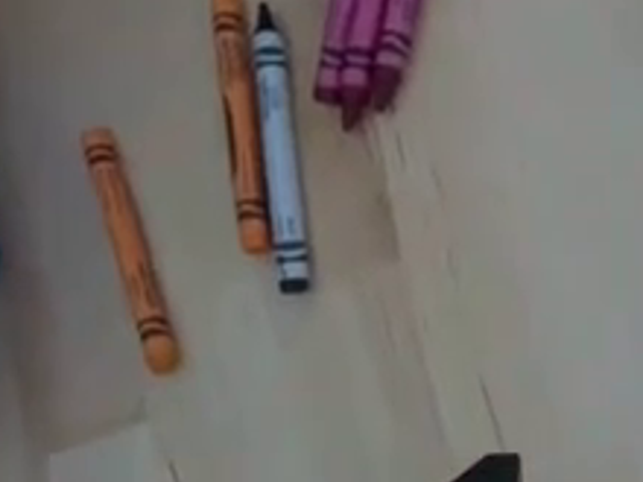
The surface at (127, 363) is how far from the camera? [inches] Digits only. 12.2
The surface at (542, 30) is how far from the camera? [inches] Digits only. 10.3
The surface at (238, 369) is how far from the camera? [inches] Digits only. 11.4
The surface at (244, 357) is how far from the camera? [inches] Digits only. 11.4
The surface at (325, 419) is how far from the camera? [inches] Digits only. 10.7
